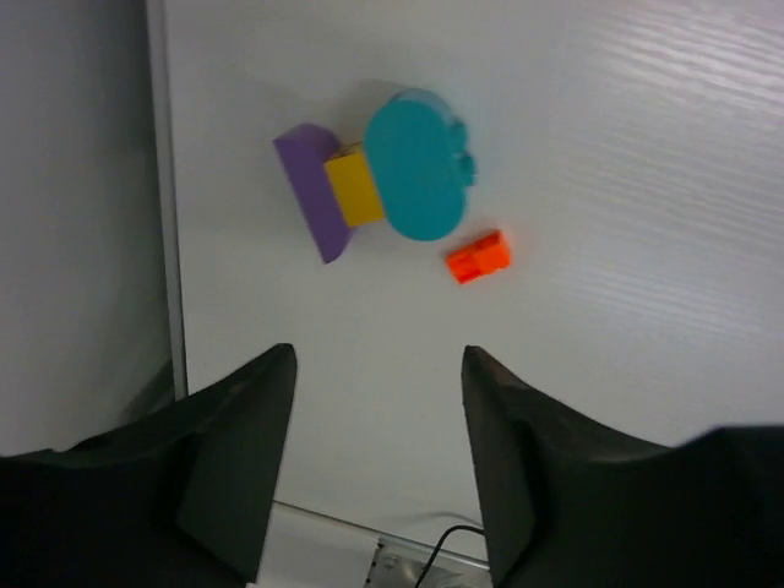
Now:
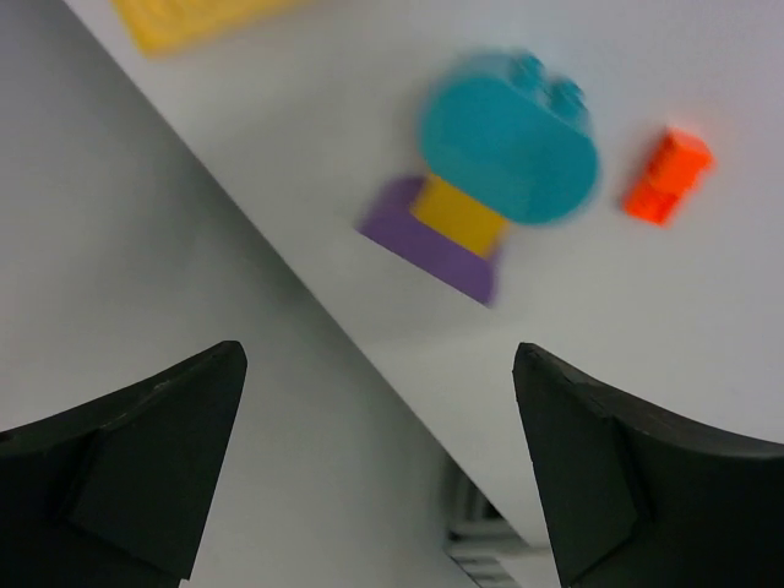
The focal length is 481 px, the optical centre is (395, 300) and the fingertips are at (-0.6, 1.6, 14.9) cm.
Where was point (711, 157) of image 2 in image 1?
[508, 262]
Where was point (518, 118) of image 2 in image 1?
[437, 156]
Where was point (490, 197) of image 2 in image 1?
[384, 192]
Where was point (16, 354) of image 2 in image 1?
out of view
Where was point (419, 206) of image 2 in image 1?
[333, 161]
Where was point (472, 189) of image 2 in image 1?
[377, 178]
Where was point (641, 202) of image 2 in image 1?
[458, 262]
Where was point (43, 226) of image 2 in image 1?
out of view
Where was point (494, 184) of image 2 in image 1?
[393, 186]
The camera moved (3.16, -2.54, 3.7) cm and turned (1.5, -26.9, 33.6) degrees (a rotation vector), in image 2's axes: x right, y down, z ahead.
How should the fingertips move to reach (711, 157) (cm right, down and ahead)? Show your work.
Match in image 1: (508, 262)
Lens distortion: small
Corrected for the turn = (508, 262) rotated by (-1.5, 26.9, -33.6) degrees = (731, 121)
Parallax in y = 121 - 157 = -36 px
Pixels from centre = 121 - 300 = -179 px
Depth = (focal length * move down - pixels from centre * move ahead) / parallax = (481 * (-2.54) - (-179) * 3.7) / (-36) = (-1221.74 - (-662.3)) / (-36) = -559.44 / (-36) = 15.5 cm
Right of the camera = (x - centre x) * depth / focal length = (711 - 395) * 15.5 / 481 = 10.2 cm
Down from the camera = (y - centre y) * depth / focal length = (157 - 300) * 15.5 / 481 = -4.6 cm
Offset = (right, down, depth) - fingertips = (10.2, -4.6, 15.5) - (-0.6, 1.6, 14.9) = (10.8, -6.2, 0.6) cm
Between the fingers? no
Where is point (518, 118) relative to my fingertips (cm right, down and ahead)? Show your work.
Match in image 1: (437, 156)
Lens distortion: small
Corrected for the turn = (437, 156) rotated by (-1.5, 26.9, -33.6) degrees = (576, 85)
Parallax in x = 576 - 518 = 58 px
Pixels from centre = 576 - 395 = 181 px
Depth = (focal length * move right - pixels from centre * move ahead) / parallax = (481 * 3.16 - 181 * 3.7) / 58 = (1519.96 - 669.7) / 58 = 850.26 / 58 = 14.7 cm
Right of the camera = (x - centre x) * depth / focal length = (518 - 395) * 14.7 / 481 = 3.8 cm
Down from the camera = (y - centre y) * depth / focal length = (118 - 300) * 14.7 / 481 = -5.6 cm
Offset = (right, down, depth) - fingertips = (3.8, -5.6, 14.7) - (-0.6, 1.6, 14.9) = (4.4, -7.2, -0.2) cm
Between the fingers? no
